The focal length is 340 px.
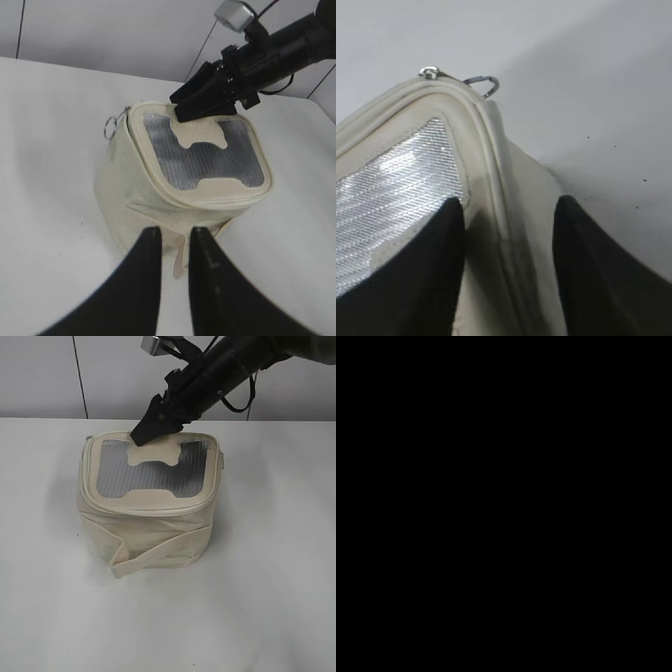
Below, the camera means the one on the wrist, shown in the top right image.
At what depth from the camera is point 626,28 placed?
0.23 metres

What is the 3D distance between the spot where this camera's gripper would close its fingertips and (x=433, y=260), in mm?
44

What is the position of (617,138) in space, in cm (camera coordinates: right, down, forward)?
(7.1, -1.8, 21.3)

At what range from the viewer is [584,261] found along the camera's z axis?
0.272 feet

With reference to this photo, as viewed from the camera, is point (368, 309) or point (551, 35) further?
point (551, 35)

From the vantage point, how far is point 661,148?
0.20m

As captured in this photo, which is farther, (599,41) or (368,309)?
(599,41)

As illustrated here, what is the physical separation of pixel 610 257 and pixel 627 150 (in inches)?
5.52

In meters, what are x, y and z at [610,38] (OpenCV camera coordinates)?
(0.074, -0.090, 0.233)

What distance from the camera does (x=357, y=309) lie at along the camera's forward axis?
6.4cm

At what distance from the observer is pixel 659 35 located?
21.9 cm

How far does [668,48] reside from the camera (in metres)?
0.21

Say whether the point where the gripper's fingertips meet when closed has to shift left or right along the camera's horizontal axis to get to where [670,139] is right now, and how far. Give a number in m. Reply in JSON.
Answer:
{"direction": "right", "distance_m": 0.095}

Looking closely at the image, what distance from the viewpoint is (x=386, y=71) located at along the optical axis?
317mm

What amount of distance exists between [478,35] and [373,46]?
0.380 feet

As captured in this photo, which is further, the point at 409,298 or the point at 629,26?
the point at 629,26

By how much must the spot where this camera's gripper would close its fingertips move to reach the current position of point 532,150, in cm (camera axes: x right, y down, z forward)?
(1.7, -3.3, 11.4)

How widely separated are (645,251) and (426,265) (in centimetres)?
14.9

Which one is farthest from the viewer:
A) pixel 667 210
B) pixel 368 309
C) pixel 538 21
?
pixel 538 21

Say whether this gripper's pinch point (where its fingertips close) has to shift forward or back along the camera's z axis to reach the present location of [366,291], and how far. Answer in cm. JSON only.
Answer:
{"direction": "back", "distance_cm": 5.1}

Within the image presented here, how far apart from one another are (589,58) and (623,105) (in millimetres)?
45

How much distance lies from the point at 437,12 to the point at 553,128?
0.551 feet

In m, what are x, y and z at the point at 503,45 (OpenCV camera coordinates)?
(0.000, -0.097, 0.270)

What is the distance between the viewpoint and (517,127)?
0.24 meters

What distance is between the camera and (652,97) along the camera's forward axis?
21.0 cm

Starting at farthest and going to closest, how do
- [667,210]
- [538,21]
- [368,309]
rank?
1. [538,21]
2. [667,210]
3. [368,309]

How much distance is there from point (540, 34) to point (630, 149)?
116 millimetres
